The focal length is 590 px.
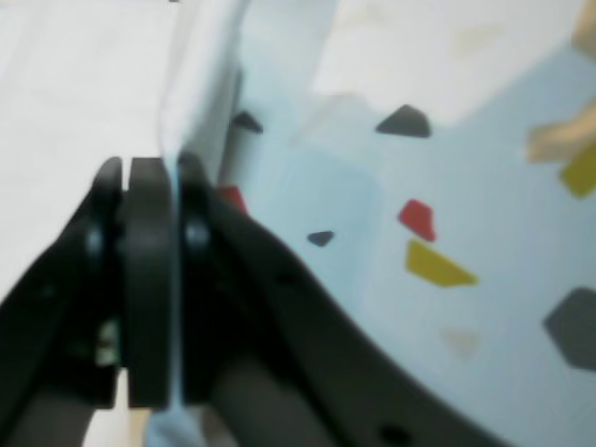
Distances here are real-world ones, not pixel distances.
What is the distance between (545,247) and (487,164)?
0.057 ft

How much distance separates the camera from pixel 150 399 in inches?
3.61

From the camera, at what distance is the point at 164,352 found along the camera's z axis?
0.09m

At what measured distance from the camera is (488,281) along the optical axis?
11.7 centimetres

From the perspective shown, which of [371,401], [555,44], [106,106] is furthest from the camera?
[106,106]

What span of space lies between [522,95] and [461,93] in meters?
0.01

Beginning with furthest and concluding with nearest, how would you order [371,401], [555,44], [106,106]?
[106,106]
[555,44]
[371,401]

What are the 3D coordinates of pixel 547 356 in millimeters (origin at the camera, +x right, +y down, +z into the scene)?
(41, 23, 113)

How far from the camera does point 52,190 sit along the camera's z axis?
17.0 centimetres

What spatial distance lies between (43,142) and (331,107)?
9.5 centimetres

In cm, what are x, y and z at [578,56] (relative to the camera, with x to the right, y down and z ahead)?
(4.6, -2.9, 11.2)

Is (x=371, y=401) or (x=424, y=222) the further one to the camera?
(x=424, y=222)

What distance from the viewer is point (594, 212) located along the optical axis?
0.364 ft

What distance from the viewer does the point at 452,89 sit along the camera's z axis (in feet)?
0.40

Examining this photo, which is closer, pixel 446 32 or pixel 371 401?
pixel 371 401

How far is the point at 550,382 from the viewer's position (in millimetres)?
113

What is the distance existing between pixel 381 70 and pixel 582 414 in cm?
7.1

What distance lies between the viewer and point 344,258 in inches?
5.08

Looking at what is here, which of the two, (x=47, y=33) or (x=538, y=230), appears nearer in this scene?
(x=538, y=230)

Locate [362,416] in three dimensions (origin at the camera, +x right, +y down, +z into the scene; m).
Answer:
(0.006, 0.020, 0.063)

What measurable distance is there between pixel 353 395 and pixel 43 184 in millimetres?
140

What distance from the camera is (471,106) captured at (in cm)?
11.9
